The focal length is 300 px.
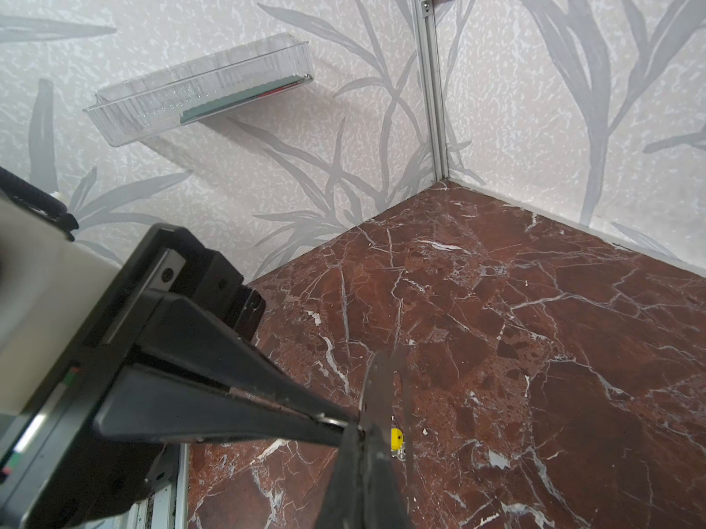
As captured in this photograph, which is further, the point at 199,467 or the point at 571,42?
the point at 571,42

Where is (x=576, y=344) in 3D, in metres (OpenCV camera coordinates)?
(0.283, 0.095, 0.371)

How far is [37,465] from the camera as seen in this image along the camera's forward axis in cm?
8.8

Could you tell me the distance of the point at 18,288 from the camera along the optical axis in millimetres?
65

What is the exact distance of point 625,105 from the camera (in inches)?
16.61

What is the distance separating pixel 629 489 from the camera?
0.855 feet

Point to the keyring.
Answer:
[397,439]

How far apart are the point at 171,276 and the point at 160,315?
0.029 meters

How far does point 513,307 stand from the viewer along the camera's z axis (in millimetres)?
438

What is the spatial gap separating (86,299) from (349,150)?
69.5 centimetres

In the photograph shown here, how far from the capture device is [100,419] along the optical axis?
3.66 inches

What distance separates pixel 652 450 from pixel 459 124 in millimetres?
664

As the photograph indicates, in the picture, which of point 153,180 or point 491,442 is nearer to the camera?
point 491,442

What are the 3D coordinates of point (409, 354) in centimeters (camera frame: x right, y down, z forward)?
(8.3, 12.4, 43.4)

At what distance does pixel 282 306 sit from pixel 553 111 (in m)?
0.600

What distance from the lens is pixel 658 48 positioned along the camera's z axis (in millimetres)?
368

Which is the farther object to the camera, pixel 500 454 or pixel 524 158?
pixel 524 158

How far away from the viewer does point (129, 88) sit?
527 mm
